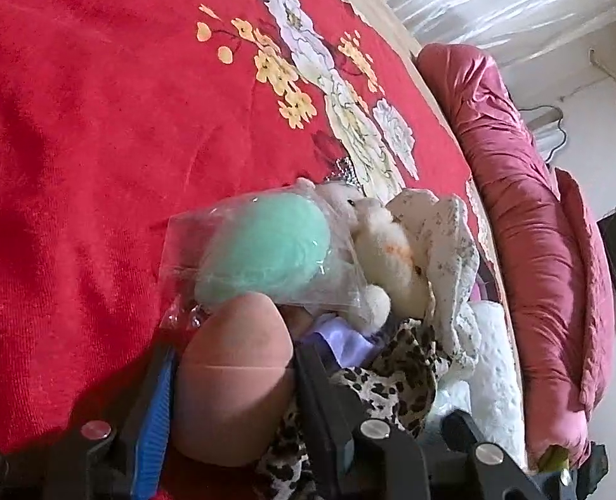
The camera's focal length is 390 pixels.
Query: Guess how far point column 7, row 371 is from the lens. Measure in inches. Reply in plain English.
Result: The distance from the camera to point column 7, row 371 is 2.8 inches.
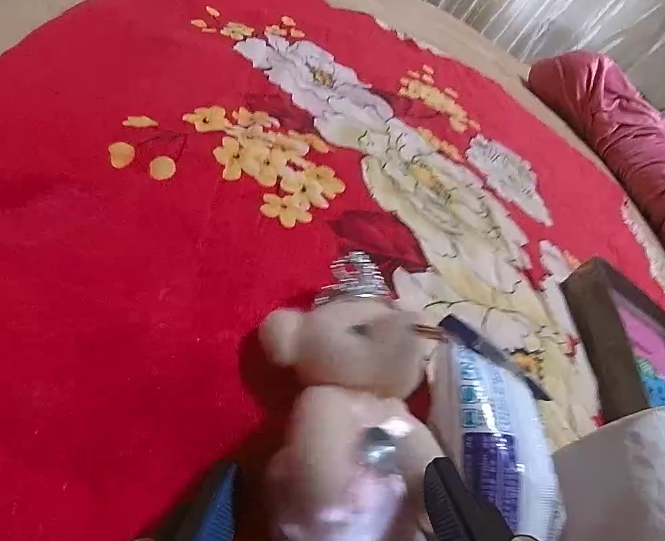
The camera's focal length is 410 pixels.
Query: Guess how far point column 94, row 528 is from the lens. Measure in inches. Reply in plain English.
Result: The distance from the camera to point column 94, row 528 is 3.1 inches.
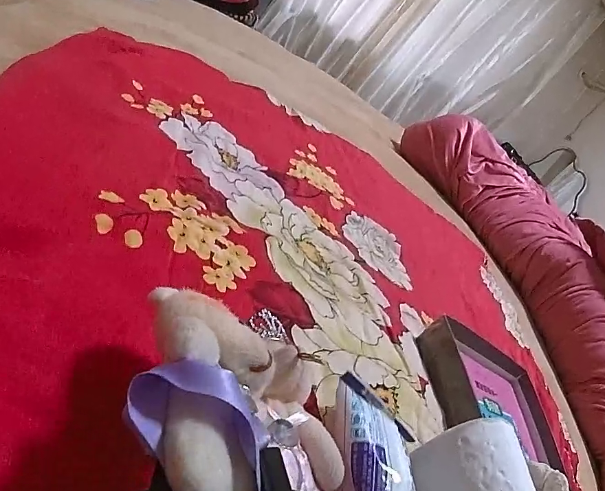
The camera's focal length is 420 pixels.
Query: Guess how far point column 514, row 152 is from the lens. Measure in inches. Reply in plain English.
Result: The distance from the camera to point column 514, row 152 is 128.0 inches.
